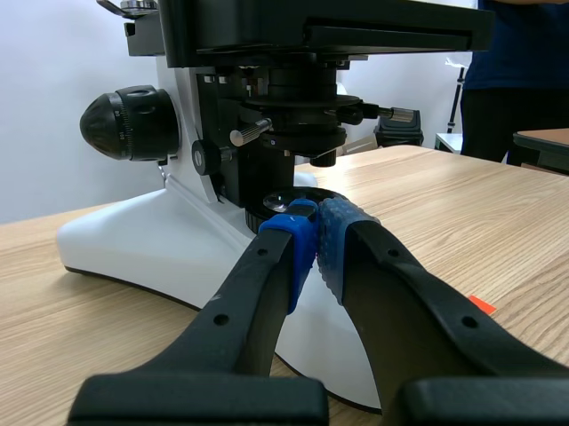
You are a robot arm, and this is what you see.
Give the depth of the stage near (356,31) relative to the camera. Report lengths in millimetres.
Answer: 120 mm.
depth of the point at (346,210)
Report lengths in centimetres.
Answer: 11.8 cm.
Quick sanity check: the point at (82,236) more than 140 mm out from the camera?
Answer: Yep.
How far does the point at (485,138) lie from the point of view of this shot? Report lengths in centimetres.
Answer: 96.5 cm.
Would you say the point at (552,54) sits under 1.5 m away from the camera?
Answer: Yep.
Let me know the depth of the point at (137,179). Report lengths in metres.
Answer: 1.233 m.
